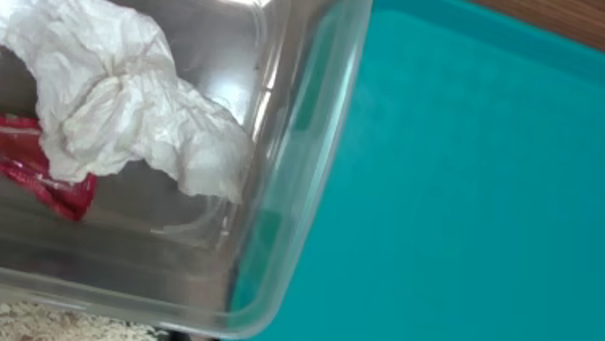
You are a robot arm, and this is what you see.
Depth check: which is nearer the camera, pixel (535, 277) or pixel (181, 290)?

pixel (181, 290)

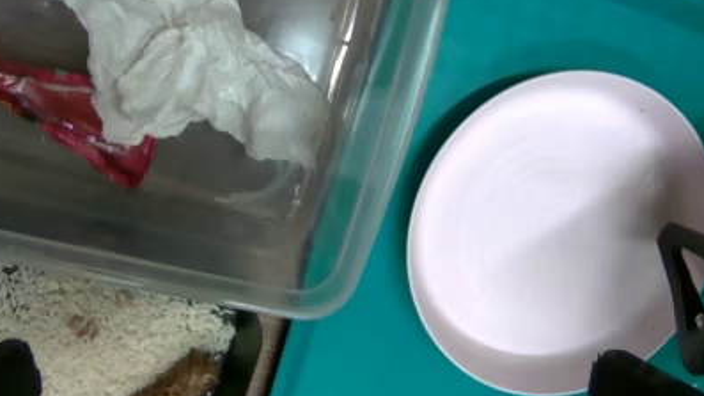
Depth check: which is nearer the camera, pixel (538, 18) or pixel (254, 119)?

pixel (254, 119)

